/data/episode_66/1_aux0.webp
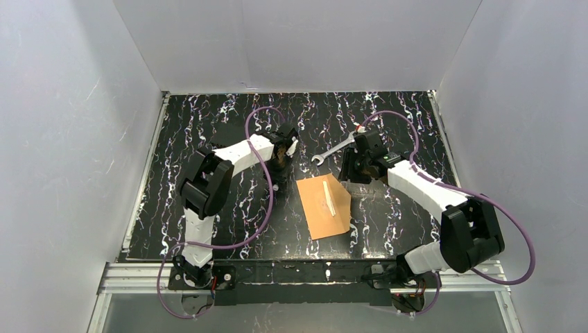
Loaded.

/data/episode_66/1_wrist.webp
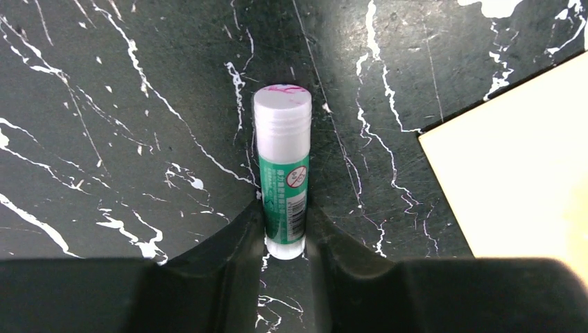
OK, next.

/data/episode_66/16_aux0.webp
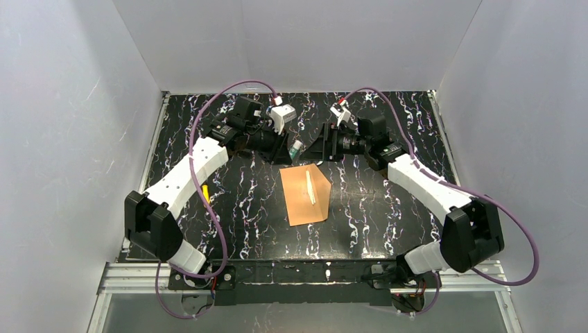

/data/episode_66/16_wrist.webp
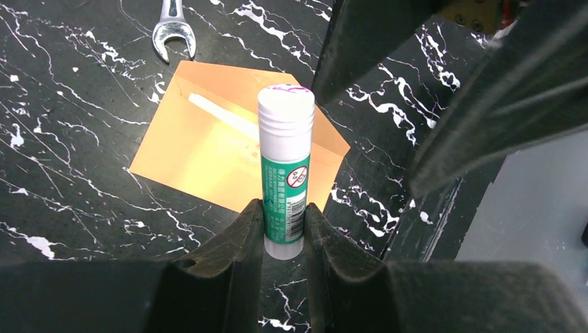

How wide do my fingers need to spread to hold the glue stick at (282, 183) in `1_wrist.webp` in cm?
roughly 1.8 cm
